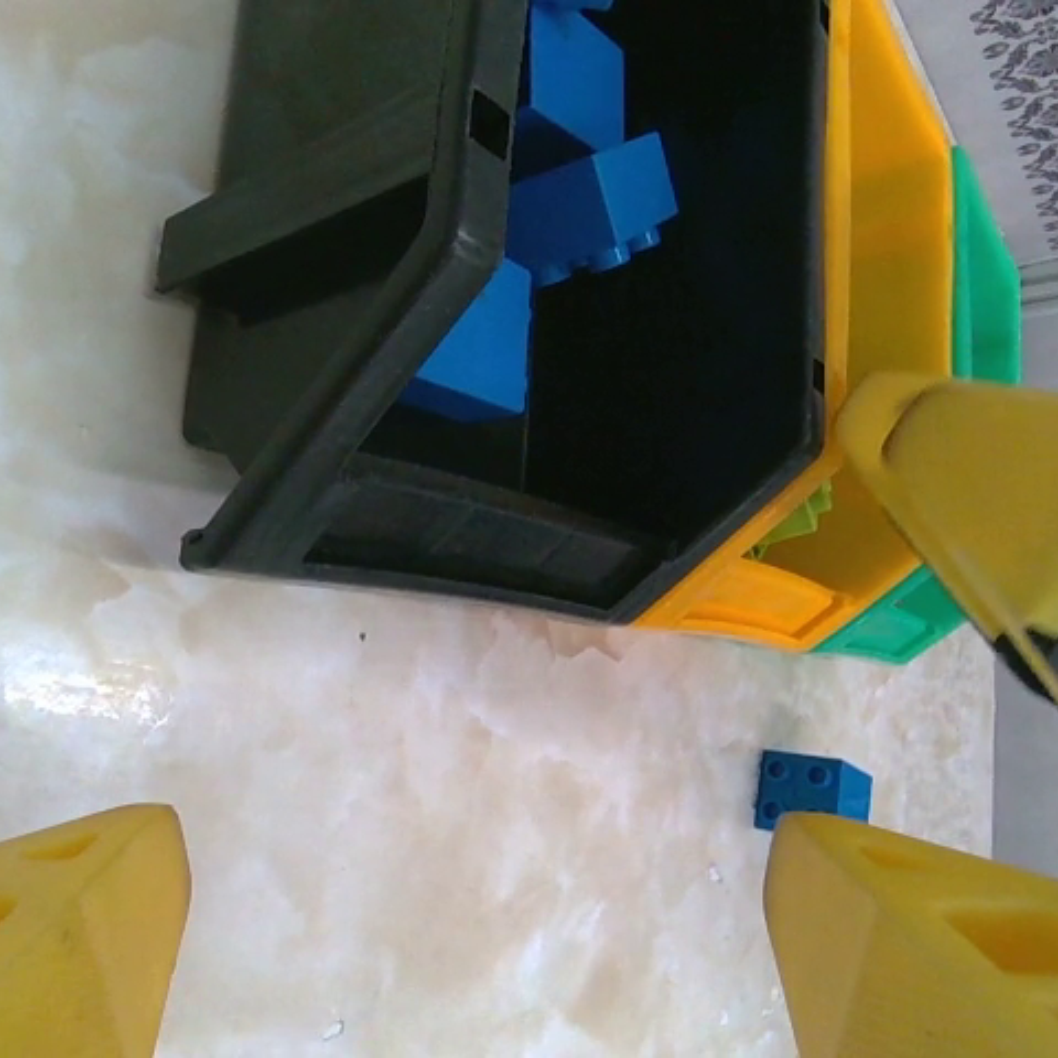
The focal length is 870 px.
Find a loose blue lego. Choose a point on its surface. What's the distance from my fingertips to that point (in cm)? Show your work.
Where the fingertips would meet: pixel (477, 852), depth ≈ 9.4 cm
Loose blue lego: pixel (812, 787), depth ≈ 34.0 cm
Ahead = object depth − fingertip depth = 34.0 − 9.4 = 24.6 cm
Right of the fingertips ≈ 13.4 cm
Down from the fingertips ≈ 6.5 cm
Straight-line distance = √(ahead² + right² + down²) = √(24.6² + 13.4² + 6.5²) = 28.8 cm
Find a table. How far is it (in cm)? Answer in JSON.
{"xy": [45, 552], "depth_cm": 14.2}
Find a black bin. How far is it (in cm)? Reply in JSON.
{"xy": [331, 265], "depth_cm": 13.2}
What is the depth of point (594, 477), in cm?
21.9
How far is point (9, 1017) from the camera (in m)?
0.060
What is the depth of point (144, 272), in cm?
15.7
